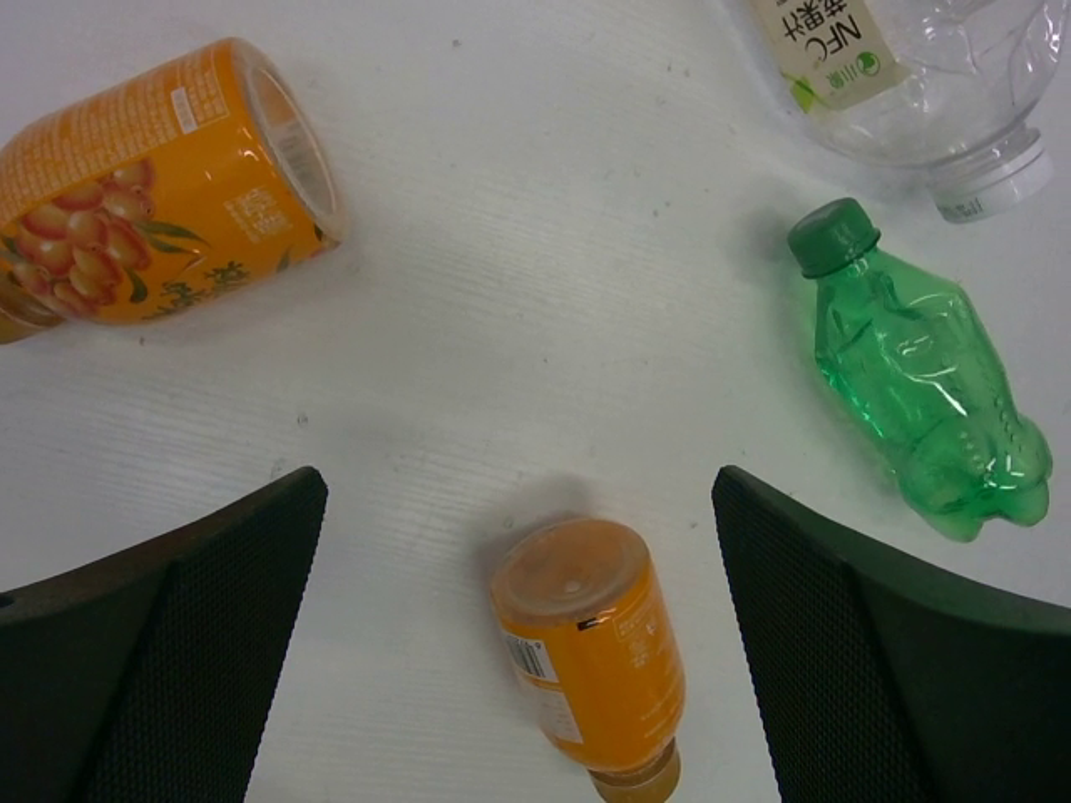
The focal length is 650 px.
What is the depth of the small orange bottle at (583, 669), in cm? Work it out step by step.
Actual size ≈ 5.9 cm
Edge pixels: (522, 688), (676, 642)
Apparent size = √((676 − 522)² + (688 − 642)²) = 161 px
Depth = focal length × actual size / apparent size = 650 × 5.9 / 161 = 23.8 cm
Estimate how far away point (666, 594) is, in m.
0.296
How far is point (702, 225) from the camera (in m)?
0.277
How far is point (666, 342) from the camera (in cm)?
28.0
